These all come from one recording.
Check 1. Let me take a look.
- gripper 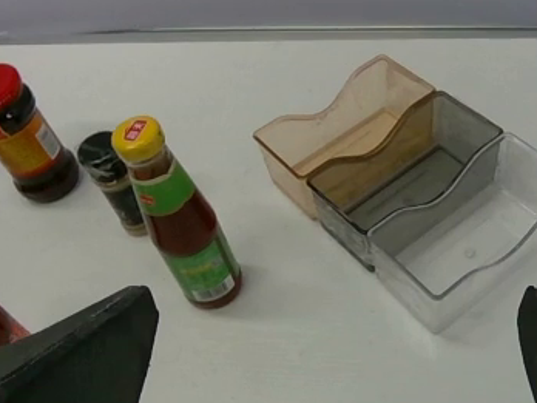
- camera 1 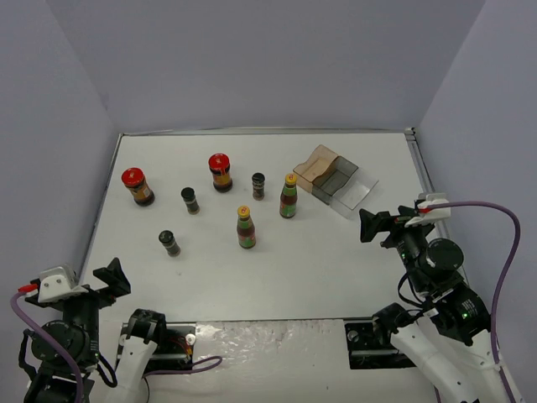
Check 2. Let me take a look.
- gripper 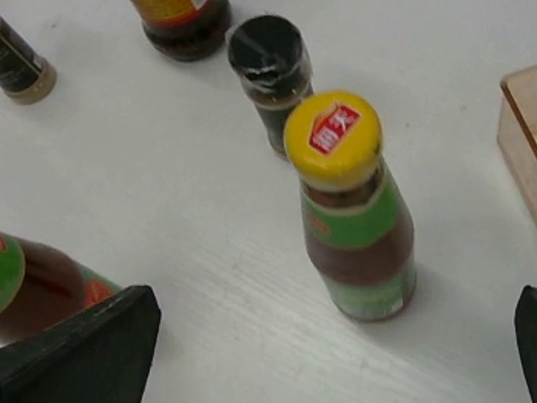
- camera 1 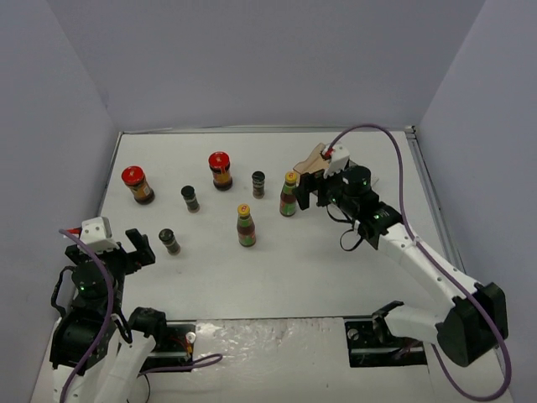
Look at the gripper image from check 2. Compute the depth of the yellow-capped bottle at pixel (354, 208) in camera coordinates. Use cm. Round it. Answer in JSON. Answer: {"value_cm": 22}
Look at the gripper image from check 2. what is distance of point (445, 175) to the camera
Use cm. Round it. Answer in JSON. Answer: {"value_cm": 38}
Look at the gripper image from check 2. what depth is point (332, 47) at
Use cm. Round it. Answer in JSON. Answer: {"value_cm": 44}
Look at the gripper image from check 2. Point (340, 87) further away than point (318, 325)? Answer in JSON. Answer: {"value": true}
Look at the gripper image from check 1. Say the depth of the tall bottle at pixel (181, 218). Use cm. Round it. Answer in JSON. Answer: {"value_cm": 44}
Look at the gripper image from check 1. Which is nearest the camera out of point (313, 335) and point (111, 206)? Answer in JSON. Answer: {"value": "point (313, 335)"}
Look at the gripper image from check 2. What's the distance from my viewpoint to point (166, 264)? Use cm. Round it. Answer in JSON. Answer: {"value_cm": 40}
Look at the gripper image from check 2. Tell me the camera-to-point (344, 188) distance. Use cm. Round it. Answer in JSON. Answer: {"value_cm": 20}
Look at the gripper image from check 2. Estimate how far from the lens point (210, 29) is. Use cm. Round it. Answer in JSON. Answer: {"value_cm": 44}
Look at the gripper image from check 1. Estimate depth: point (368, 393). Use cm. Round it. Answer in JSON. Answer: {"value_cm": 45}
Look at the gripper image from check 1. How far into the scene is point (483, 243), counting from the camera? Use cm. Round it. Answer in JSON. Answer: {"value_cm": 51}
